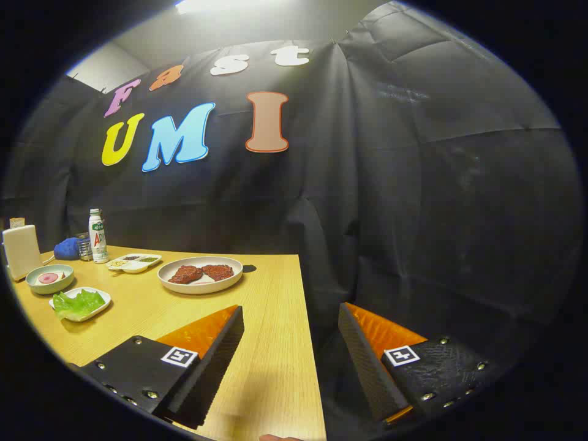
- proximity winner point (409, 131) vs point (218, 130): point (409, 131)
- proximity winner point (185, 165) vs point (429, 137): point (429, 137)
- proximity winner point (264, 186) vs point (180, 294): point (180, 294)
- point (143, 237) z-depth: 66 cm
